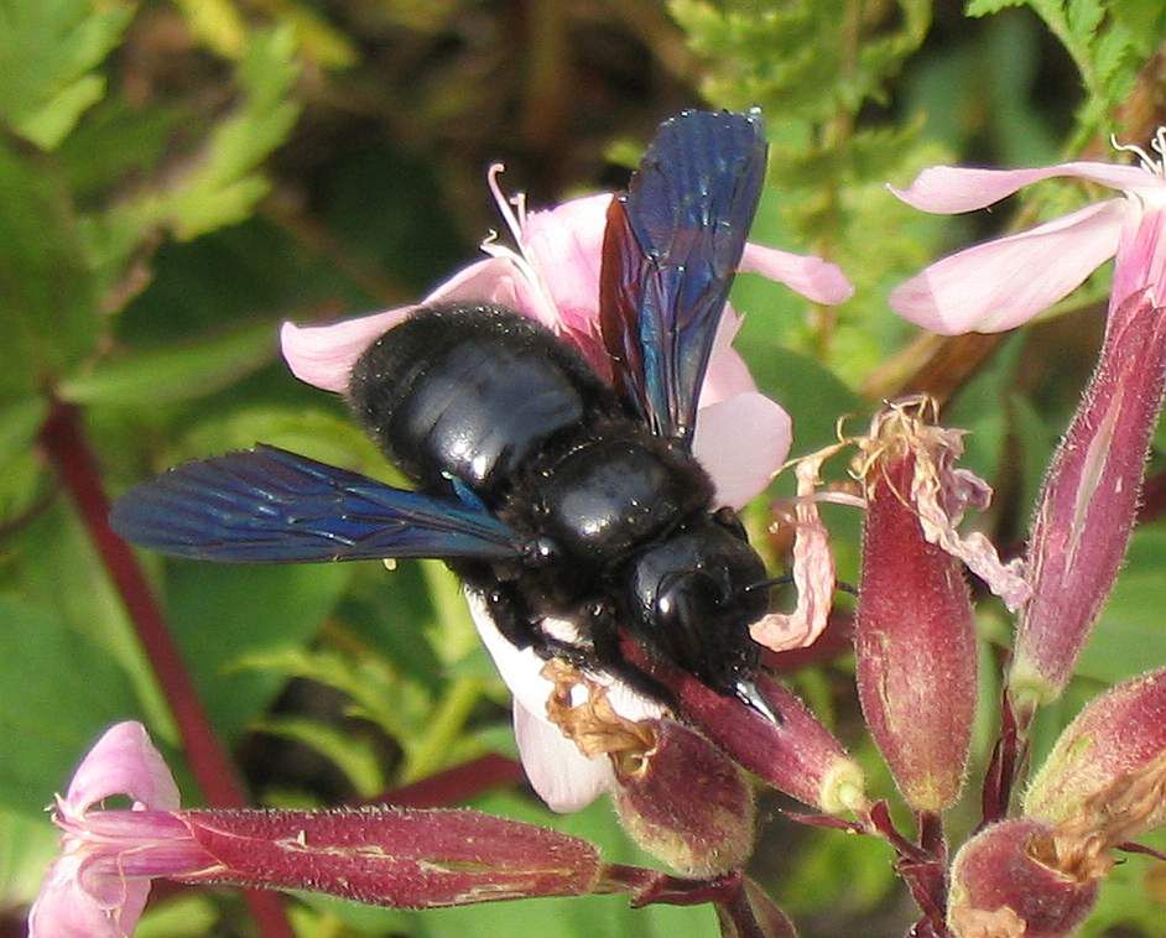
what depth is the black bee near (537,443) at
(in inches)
4.4 in
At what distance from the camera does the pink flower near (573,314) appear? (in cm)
12.4 cm
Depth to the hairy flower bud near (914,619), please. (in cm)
11.4 cm
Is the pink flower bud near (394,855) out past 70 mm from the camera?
Yes
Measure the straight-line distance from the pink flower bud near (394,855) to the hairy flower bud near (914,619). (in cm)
2.4 cm
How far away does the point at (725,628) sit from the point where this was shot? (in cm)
10.6 cm
